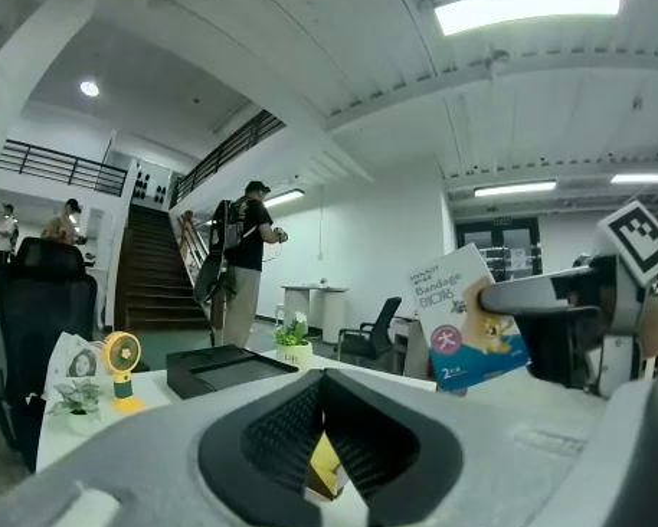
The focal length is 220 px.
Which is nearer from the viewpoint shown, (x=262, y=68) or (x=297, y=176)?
(x=262, y=68)

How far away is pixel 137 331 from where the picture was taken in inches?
82.25

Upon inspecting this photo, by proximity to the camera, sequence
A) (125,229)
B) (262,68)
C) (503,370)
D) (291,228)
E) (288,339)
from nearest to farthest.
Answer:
(503,370) → (288,339) → (262,68) → (125,229) → (291,228)

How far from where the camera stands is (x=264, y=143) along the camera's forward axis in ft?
9.025

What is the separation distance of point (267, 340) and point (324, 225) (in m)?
2.034

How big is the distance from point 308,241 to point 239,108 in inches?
178.02

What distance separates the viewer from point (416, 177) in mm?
2787

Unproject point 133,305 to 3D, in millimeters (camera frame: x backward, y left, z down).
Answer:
(-2314, 2644, 577)

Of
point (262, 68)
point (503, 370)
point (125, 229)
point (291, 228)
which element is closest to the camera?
point (503, 370)

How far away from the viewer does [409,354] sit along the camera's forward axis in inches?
85.28

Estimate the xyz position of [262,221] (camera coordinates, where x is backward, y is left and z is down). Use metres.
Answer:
(-1.752, 0.552, -0.356)

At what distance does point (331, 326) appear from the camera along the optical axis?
2.826 metres

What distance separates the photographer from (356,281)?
3.146m

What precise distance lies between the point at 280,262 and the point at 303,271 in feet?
2.020

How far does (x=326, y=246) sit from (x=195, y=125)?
19.594 ft

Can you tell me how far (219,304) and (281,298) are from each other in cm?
124.8

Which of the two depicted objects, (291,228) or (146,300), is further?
(291,228)

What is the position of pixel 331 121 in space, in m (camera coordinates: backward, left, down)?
(-2.097, -0.035, -1.528)

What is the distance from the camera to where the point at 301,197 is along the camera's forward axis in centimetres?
400.3

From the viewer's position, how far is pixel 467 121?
194.9 cm

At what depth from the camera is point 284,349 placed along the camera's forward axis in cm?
64.6

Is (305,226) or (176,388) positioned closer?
(176,388)

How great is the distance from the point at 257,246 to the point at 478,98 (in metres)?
2.590
